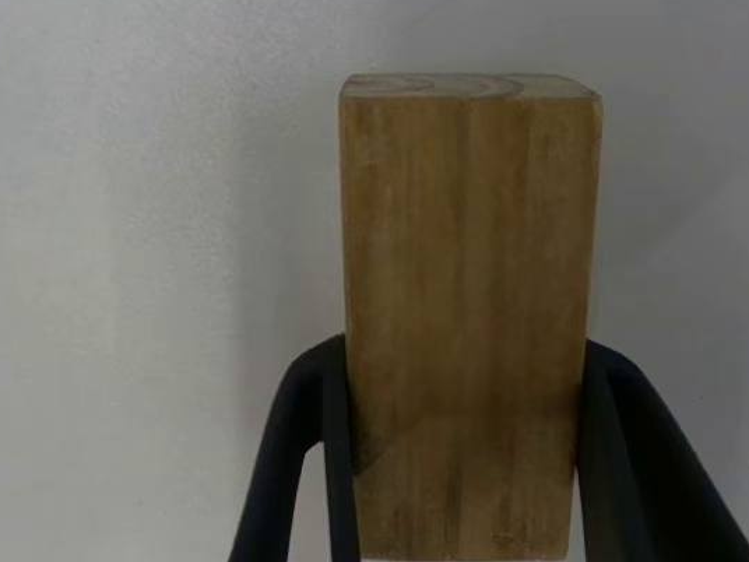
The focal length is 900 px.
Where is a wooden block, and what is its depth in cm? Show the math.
Location: (467, 146)
Opposite edges: (347, 318), (586, 318)
Size in the image = 586 − 347 = 239 px
Actual size ≈ 2.8 cm
Distance from the camera = focal length × actual size ÷ size in the image = 900 × 2.8 ÷ 239 = 10.5 cm
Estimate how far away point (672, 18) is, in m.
0.117
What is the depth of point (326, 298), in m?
0.132
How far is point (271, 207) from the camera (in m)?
0.126
